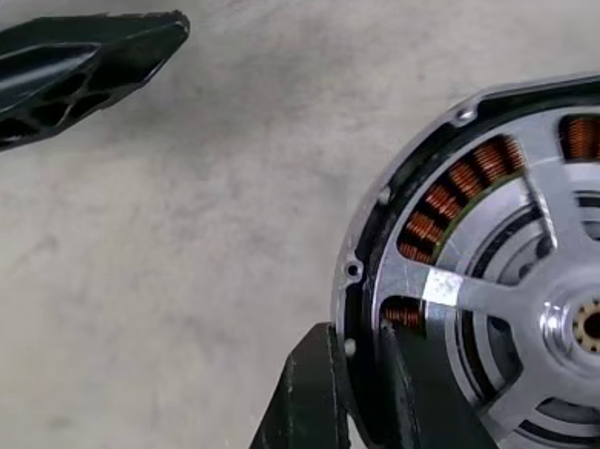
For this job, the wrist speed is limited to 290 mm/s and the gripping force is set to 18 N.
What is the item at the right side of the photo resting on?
A pale grey surface
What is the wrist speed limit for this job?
The wrist speed limit is 290 mm/s.
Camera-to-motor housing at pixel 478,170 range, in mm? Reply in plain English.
The z-distance from the camera to the motor housing at pixel 478,170 is 99 mm.
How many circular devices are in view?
One
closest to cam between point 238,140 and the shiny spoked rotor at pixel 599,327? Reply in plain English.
Point 238,140 and the shiny spoked rotor at pixel 599,327 differ in depth, and the closer of them is the shiny spoked rotor at pixel 599,327.
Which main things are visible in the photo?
A spoked motor with copper windings, black gripper fingers, a plain tabletop
